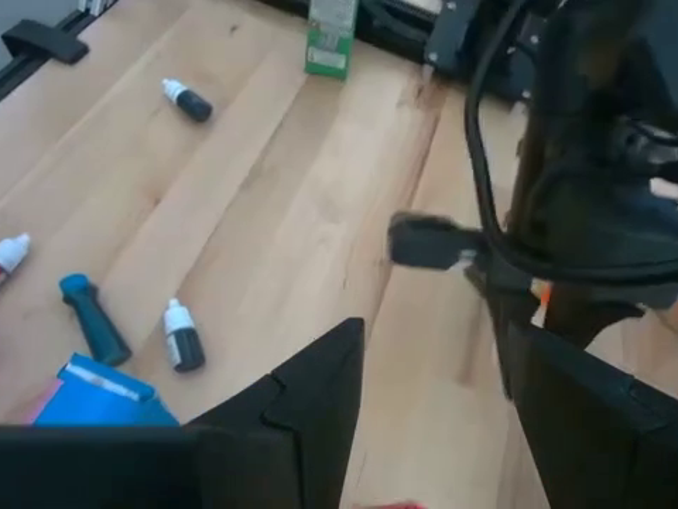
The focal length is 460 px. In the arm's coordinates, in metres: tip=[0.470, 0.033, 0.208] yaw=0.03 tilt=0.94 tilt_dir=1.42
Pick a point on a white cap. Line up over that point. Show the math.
White cap: at (7, 253)
Where the gripper would land: (336, 465)
Offset right in the image ≈ -0.219 m
Offset up in the image ≈ 0.112 m
Image right, in the arm's axes = (cos(yaw), sin(yaw)) = (cos(0.03), sin(0.03)) = (1.000, 0.030)
Image up, in the arm's axes = (-sin(yaw), cos(yaw)) = (-0.030, 1.000)
Move = offset right × image right + offset up × image up = -0.219 × (1.000, 0.030) + 0.112 × (-0.030, 1.000) = (-0.222, 0.105) m
Goal = tip + move = (0.470, 0.033) + (-0.222, 0.105) = (0.248, 0.138) m
Distance to move = √((-0.222)² + 0.105²) = 0.246 m
Lined up already (within 0.02 m)? 0.246 ≥ 0.02, so no
